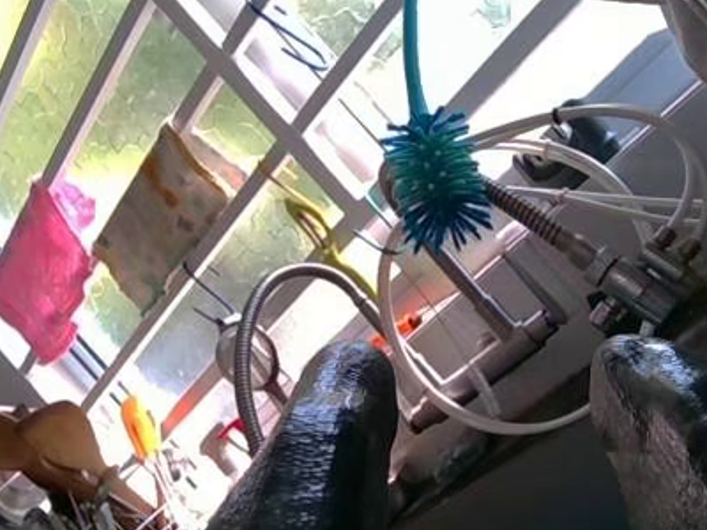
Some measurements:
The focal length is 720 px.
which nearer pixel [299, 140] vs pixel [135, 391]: pixel [299, 140]
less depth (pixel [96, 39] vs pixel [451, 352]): pixel [451, 352]
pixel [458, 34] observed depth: 0.630 m
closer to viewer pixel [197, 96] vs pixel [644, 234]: pixel [644, 234]
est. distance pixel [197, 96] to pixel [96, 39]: 0.193 m
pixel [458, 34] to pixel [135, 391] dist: 0.635 m
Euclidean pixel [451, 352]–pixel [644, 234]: 0.241 m
